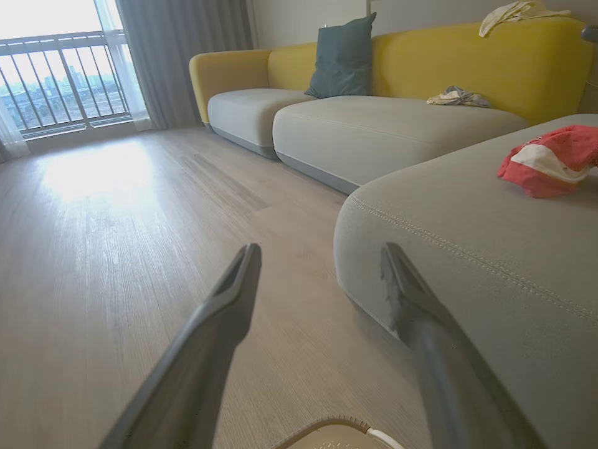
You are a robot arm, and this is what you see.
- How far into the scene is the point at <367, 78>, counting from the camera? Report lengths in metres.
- 1.609 metres
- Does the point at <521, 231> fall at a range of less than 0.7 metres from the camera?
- yes
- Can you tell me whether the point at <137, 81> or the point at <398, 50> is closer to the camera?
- the point at <398, 50>
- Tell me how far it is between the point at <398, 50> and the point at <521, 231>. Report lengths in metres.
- 1.392 metres
